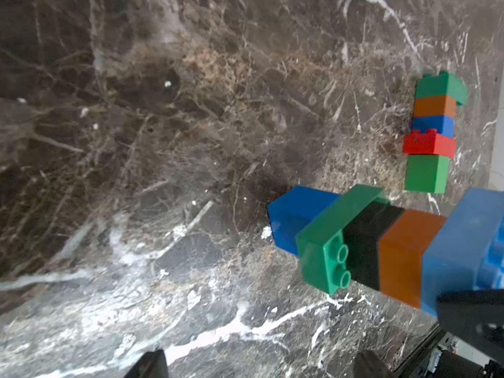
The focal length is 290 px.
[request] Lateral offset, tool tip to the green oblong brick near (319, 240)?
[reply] 3.2 centimeters right
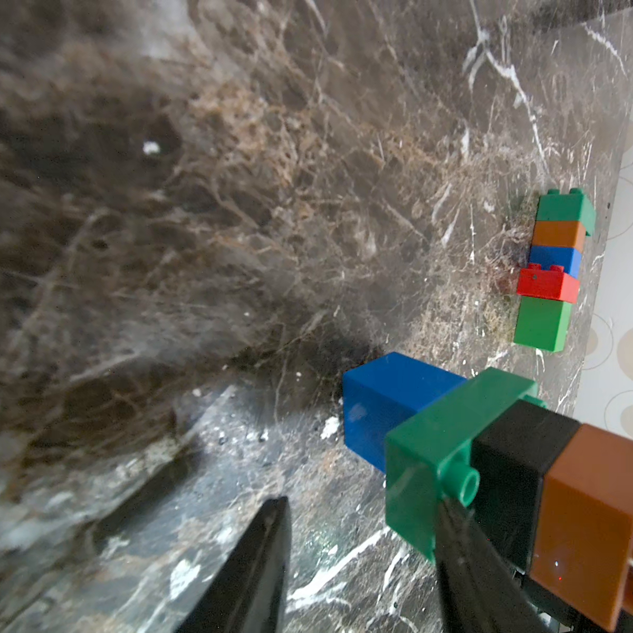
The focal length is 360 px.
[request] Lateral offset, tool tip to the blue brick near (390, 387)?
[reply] 1.1 centimeters right
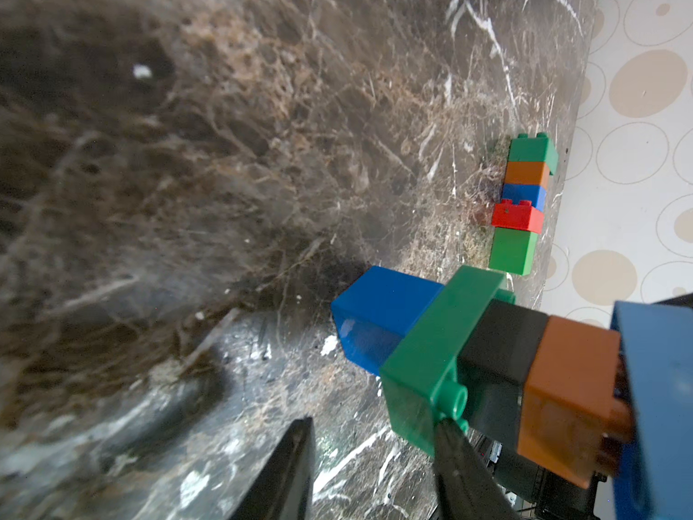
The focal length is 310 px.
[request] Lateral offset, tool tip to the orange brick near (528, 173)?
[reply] 14.3 centimeters right
